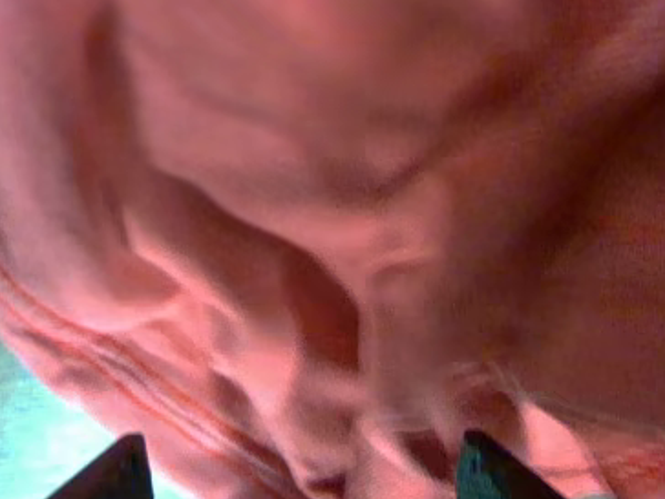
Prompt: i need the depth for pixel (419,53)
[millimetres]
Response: 118

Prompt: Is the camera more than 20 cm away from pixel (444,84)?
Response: no

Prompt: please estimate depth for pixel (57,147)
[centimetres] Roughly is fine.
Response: 12

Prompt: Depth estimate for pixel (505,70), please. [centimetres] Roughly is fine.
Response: 12

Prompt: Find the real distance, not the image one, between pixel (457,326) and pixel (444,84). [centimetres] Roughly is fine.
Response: 5

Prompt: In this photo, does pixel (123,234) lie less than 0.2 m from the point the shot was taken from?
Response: yes

